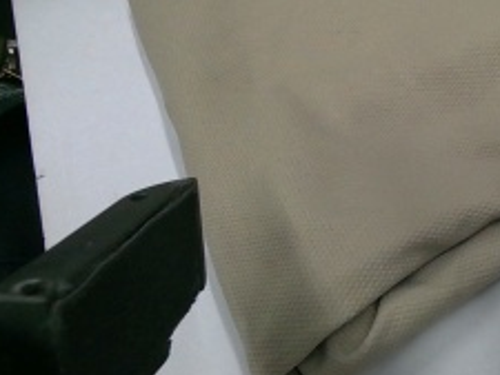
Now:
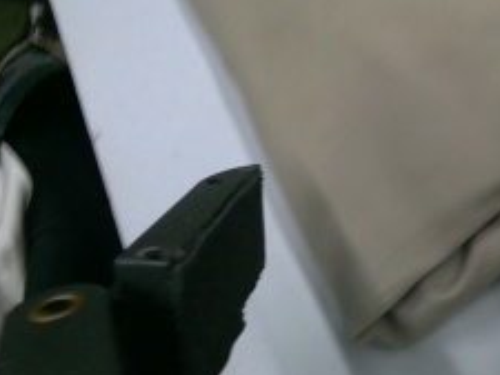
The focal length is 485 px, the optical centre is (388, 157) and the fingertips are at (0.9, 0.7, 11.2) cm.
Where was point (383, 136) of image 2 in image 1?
[307, 189]
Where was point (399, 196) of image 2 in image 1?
[315, 251]
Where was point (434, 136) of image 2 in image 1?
[357, 190]
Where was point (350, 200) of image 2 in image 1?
[267, 252]
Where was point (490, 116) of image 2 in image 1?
[415, 171]
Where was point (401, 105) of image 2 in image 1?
[328, 158]
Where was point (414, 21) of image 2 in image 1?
[351, 74]
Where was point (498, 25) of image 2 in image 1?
[433, 80]
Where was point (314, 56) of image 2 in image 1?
[251, 106]
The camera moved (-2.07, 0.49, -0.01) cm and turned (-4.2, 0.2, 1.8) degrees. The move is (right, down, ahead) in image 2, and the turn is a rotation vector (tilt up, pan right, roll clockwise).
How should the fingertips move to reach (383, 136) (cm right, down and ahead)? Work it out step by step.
Match in image 1: (307, 189)
Lens distortion: small
Corrected for the turn = (307, 189) rotated by (4.2, -0.2, -1.8) degrees = (306, 156)
Shift in x = 306 - 383 = -77 px
Pixels from centre = 306 - 388 = -82 px
Depth = (focal length * move right - pixels from centre * move ahead) / shift = (485 * (-2.07) - (-82) * (-0.01)) / (-77) = (-1003.95 - 0.82) / (-77) = -1004.77 / (-77) = 13.0 cm
Right of the camera = (x - centre x) * depth / focal length = (383 - 388) * 13.0 / 485 = -0.1 cm
Down from the camera = (y - centre y) * depth / focal length = (136 - 157) * 13.0 / 485 = -0.6 cm
Offset = (right, down, depth) - fingertips = (-0.1, -0.6, 13.0) - (0.9, 0.7, 11.2) = (-1.0, -1.3, 1.8) cm
Between the fingers? no
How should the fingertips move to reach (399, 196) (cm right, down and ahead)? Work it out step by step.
Match in image 1: (315, 251)
Lens distortion: small
Corrected for the turn = (315, 251) rotated by (4.2, -0.2, -1.8) degrees = (317, 217)
Shift in x = 317 - 399 = -82 px
Pixels from centre = 317 - 388 = -71 px
Depth = (focal length * move right - pixels from centre * move ahead) / shift = (485 * (-2.07) - (-71) * (-0.01)) / (-82) = (-1003.95 - 0.71) / (-82) = -1004.66 / (-82) = 12.3 cm
Right of the camera = (x - centre x) * depth / focal length = (399 - 388) * 12.3 / 485 = 0.3 cm
Down from the camera = (y - centre y) * depth / focal length = (196 - 157) * 12.3 / 485 = 1.0 cm
Offset = (right, down, depth) - fingertips = (0.3, 1.0, 12.3) - (0.9, 0.7, 11.2) = (-0.6, 0.3, 1.1) cm
Between the fingers? maybe
